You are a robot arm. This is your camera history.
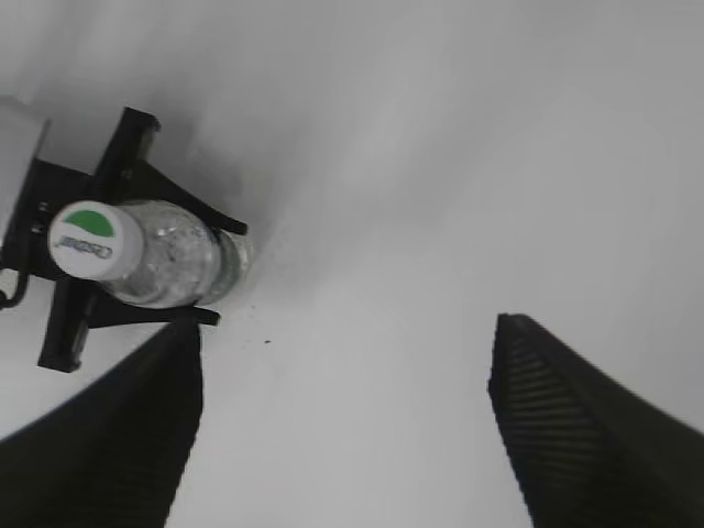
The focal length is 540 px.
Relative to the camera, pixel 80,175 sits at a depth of 312mm.
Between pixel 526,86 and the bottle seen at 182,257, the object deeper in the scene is pixel 526,86.
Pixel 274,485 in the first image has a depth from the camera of 388mm.
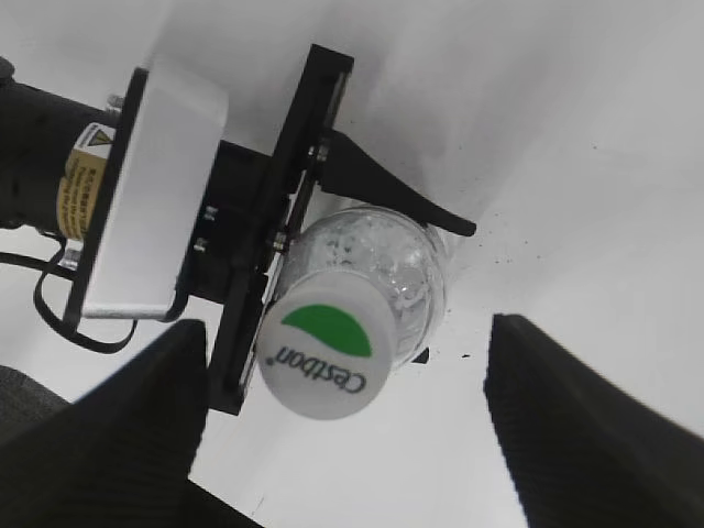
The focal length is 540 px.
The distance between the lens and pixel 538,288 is 286mm.
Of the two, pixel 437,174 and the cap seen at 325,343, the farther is pixel 437,174.
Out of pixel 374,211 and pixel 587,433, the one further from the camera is pixel 374,211.
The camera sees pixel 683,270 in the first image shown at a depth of 384mm.
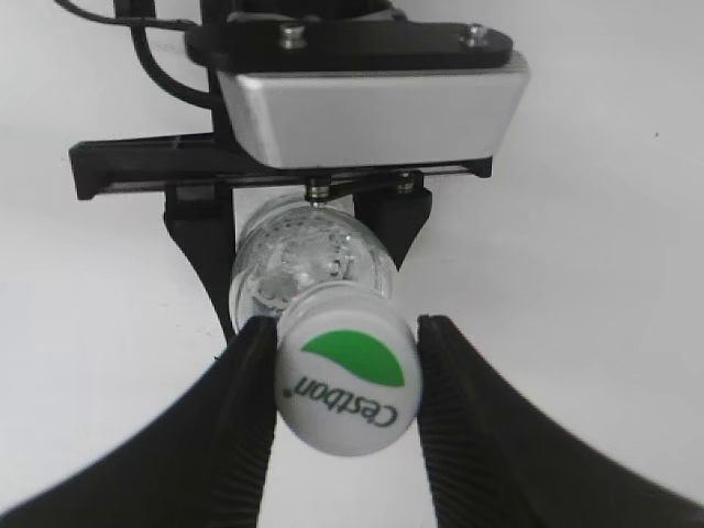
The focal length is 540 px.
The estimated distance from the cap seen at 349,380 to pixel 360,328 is 10mm.
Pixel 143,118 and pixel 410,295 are 166mm apart.
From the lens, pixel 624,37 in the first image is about 392mm away.
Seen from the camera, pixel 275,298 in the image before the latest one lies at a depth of 239mm.
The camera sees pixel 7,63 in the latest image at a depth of 254mm.
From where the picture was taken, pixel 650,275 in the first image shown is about 385mm away.
